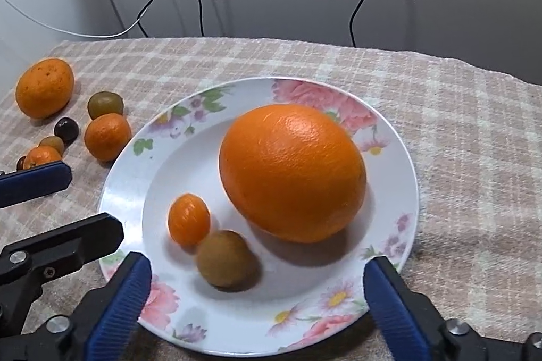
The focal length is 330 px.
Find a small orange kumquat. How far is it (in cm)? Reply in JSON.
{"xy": [189, 220], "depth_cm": 17.3}
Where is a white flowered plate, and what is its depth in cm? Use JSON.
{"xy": [157, 177], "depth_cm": 20.6}
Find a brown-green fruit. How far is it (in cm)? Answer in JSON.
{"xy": [226, 260], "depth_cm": 15.0}
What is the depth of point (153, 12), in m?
0.541
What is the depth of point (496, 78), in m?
0.236
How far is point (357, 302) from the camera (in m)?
0.125
